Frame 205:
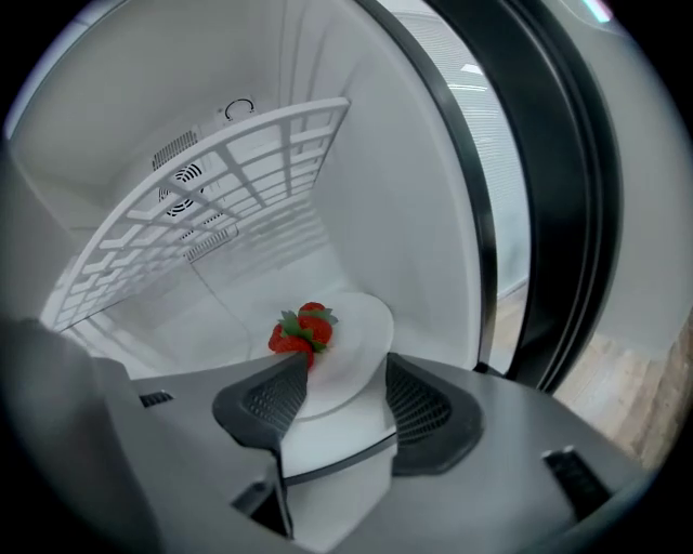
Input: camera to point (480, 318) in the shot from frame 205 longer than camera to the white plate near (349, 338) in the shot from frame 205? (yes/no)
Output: no
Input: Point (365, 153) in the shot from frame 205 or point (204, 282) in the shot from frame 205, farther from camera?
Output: Looking at point (365, 153) in the shot from frame 205 and point (204, 282) in the shot from frame 205, the one further back is point (204, 282) in the shot from frame 205.
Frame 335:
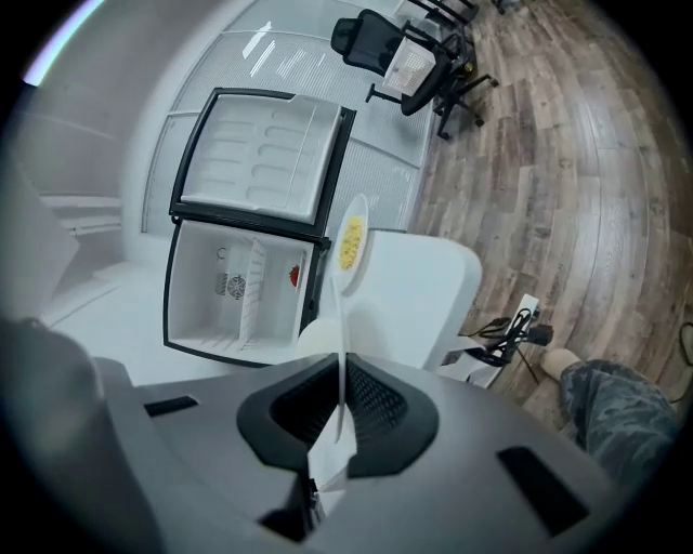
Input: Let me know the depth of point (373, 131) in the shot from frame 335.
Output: Point (373, 131) in the shot from frame 335 has a depth from the camera of 108.0 centimetres.
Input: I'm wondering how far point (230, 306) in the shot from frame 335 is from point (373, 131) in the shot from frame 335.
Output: The real-world distance between point (373, 131) in the shot from frame 335 and point (230, 306) in the shot from frame 335 is approximately 155.7 centimetres.
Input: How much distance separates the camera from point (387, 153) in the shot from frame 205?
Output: The depth of point (387, 153) in the shot from frame 205 is 6.9 centimetres.
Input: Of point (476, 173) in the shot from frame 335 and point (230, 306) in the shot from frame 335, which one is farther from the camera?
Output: Between point (230, 306) in the shot from frame 335 and point (476, 173) in the shot from frame 335, the object deeper in the scene is point (476, 173) in the shot from frame 335.
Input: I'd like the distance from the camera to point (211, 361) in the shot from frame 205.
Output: Point (211, 361) in the shot from frame 205 is at a depth of 21.4 centimetres.
